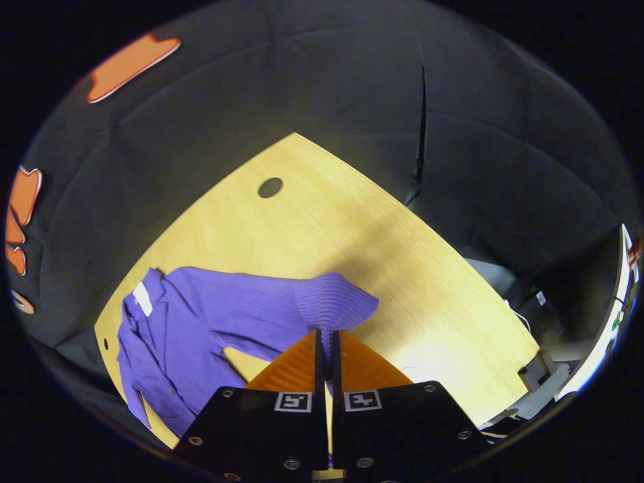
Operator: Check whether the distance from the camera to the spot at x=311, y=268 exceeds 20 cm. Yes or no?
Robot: yes
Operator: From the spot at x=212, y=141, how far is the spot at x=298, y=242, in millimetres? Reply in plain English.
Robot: Going straight from the spot at x=212, y=141 to the spot at x=298, y=242 covers 285 mm.
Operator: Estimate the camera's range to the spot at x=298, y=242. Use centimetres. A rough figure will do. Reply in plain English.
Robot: The spot at x=298, y=242 has a depth from the camera of 33 cm.
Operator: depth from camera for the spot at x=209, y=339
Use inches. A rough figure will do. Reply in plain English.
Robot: The distance between the lens and the spot at x=209, y=339 is 11 in.
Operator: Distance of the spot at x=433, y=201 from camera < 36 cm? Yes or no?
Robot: no
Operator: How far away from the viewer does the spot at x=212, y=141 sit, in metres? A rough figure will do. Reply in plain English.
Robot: The range from the camera to the spot at x=212, y=141 is 0.34 m.
